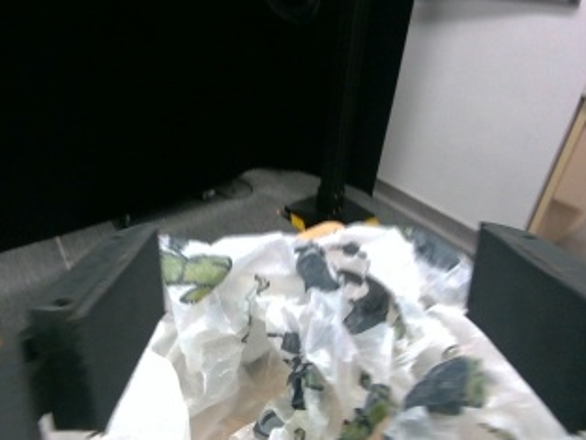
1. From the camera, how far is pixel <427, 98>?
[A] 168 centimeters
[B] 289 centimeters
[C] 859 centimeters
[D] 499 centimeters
A
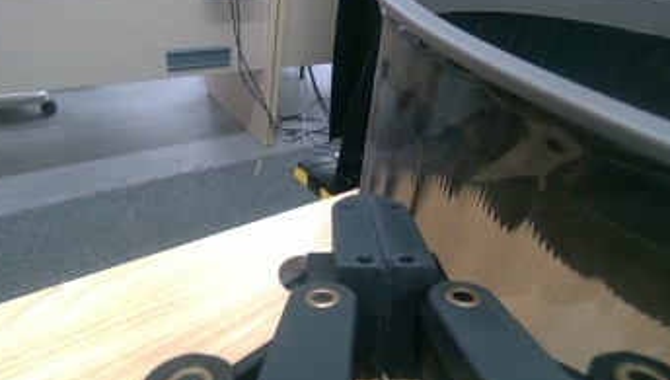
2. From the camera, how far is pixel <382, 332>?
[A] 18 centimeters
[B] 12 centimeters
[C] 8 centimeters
C
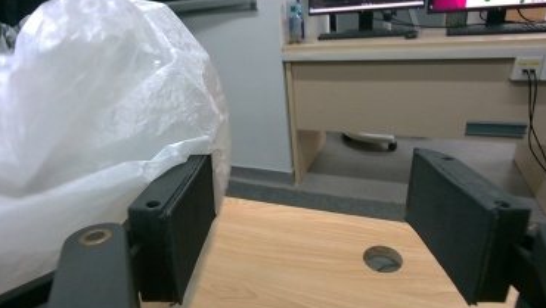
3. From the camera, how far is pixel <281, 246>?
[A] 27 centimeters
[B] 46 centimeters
B
